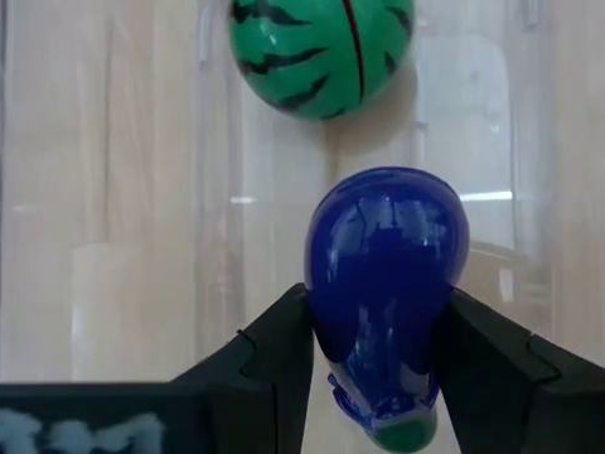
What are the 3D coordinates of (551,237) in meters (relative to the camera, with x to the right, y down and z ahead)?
(0.094, 0.004, 0.147)

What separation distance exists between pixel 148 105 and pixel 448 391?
0.182 meters

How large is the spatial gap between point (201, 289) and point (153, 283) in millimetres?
25

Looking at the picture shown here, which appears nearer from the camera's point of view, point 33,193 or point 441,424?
point 441,424

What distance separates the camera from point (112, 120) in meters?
0.206

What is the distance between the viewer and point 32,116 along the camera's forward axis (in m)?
0.220

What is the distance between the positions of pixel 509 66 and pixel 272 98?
96mm

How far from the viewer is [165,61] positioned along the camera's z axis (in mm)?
199

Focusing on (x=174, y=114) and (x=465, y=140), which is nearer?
(x=465, y=140)

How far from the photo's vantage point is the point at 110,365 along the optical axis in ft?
0.656

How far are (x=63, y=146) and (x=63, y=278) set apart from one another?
66 mm

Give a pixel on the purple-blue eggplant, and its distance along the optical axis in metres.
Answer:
[386, 273], 0.080 metres

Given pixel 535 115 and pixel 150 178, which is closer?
pixel 535 115

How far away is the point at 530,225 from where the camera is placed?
14.9 cm

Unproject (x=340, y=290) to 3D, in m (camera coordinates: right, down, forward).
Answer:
(0.008, 0.013, 0.083)

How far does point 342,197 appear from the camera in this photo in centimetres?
8.8

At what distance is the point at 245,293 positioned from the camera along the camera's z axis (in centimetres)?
18.2

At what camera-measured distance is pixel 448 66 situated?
16.1 centimetres
